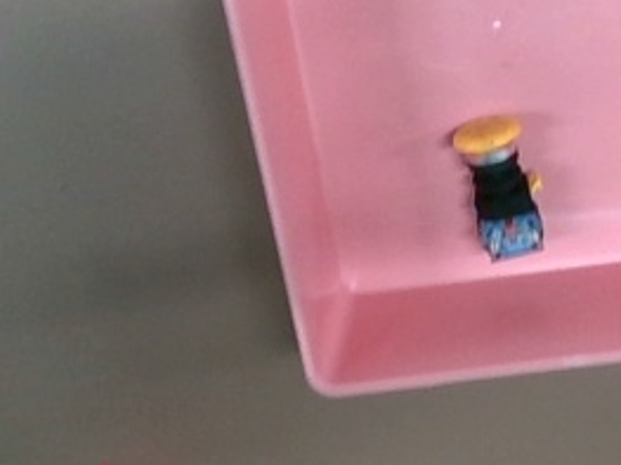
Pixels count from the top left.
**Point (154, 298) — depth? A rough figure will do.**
Maybe 59 centimeters.

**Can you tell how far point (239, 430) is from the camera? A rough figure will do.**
Its depth is about 62 centimeters.

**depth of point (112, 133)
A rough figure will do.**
55 centimeters.

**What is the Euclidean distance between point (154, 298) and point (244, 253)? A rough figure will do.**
Around 7 centimeters.

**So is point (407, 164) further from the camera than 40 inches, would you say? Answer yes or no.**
no

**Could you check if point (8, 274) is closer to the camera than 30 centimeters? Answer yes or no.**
no

